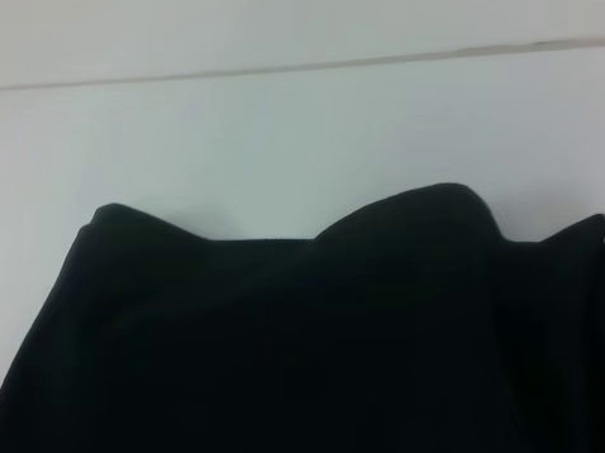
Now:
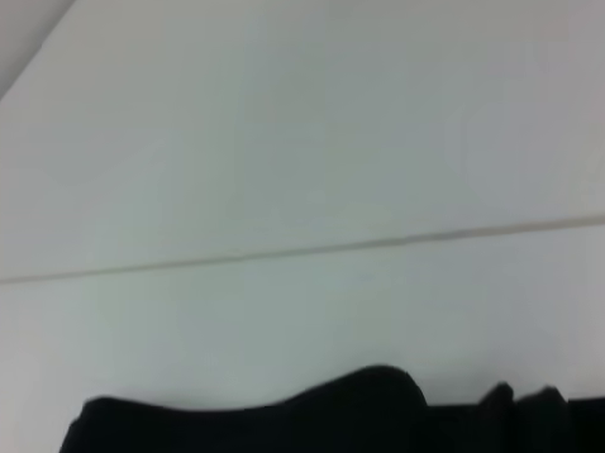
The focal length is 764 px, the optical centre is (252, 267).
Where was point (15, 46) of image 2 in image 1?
out of view
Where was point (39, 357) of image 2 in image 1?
[49, 172]
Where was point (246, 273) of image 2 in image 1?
[290, 90]
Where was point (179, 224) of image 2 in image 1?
[210, 33]
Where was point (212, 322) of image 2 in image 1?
[248, 141]
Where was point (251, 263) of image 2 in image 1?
[296, 79]
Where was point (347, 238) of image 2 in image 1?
[414, 53]
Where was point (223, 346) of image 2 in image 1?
[262, 167]
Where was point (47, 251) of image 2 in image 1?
[56, 58]
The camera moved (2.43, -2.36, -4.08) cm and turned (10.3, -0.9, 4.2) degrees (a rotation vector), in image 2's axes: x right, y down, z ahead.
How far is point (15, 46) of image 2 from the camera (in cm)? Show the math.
Same point in image 1: out of view, so can't triangulate
Depth ≈ 88.6 cm
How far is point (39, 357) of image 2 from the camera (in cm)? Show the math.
Same point in image 1: (49, 172)
Lens distortion: small
Corrected for the turn = (49, 172) rotated by (-10.3, 0.9, -4.2) degrees = (61, 324)
Disparity in y = 324 − 357 = -33 px
Pixels from centre = 324 − 267 = 57 px
Depth = (focal length × move down − pixels from centre × move ahead) / disparity = (764 × (-2.36) − 57 × (-4.08)) / (-33) = (-1803.04 − (-232.56)) / (-33) = -1570.48 / (-33) = 47.6 cm
